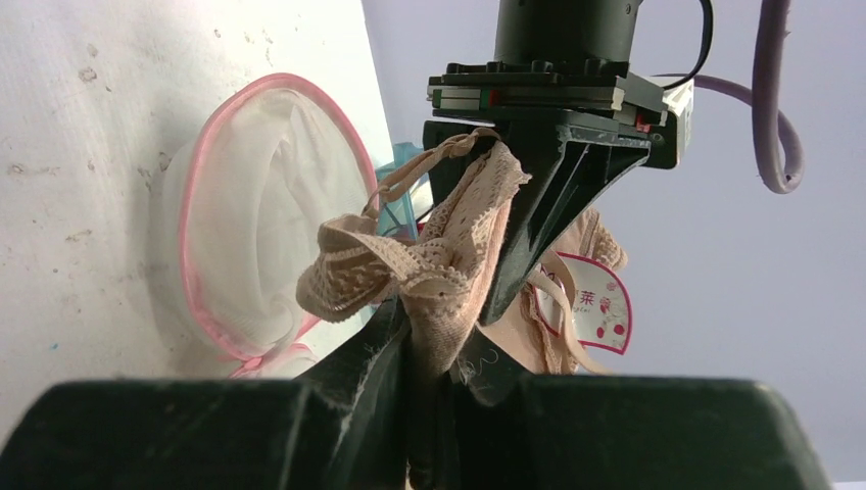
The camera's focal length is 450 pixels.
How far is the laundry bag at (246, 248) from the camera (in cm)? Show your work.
True size ≈ 17.8 cm
Opposite edges: (213, 343), (305, 80)
Size in pixels = √((305 - 213)² + (343 - 80)²) = 279 px
Distance = focal length × true size / size in pixels = 450 × 17.8 / 279 = 28.7 cm
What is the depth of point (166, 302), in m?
0.258
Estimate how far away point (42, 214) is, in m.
0.200
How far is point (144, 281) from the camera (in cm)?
24.7
